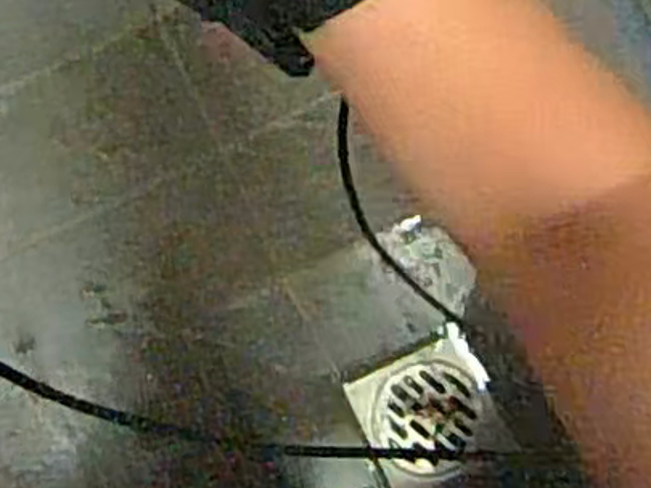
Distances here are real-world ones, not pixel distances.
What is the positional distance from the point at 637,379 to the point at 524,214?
6.5 cm

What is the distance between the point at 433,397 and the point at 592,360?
1.481 ft

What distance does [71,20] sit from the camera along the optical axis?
755 millimetres

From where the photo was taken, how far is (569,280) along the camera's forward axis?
35.1 cm

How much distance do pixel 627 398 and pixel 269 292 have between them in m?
0.464

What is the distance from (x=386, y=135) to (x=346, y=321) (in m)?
0.445

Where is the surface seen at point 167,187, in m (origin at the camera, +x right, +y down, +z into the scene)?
(-0.117, -0.042, 0.772)

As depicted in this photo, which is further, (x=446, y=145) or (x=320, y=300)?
(x=320, y=300)

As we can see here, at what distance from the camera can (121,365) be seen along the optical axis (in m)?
0.760

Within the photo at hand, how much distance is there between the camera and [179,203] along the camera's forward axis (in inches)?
30.47

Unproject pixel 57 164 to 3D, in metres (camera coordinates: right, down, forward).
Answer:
(-0.198, -0.059, 0.762)

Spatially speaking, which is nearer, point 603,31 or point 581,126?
point 581,126

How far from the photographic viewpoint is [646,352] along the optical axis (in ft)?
1.119

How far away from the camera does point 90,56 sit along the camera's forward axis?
762 mm

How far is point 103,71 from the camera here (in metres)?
0.764

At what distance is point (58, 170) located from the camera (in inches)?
30.00

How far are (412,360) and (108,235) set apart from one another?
248 mm

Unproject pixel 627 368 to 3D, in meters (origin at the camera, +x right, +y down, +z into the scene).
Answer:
(0.098, 0.041, 0.345)

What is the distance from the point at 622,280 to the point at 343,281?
1.501 ft

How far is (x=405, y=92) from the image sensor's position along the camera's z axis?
355mm

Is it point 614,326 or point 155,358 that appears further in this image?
point 155,358
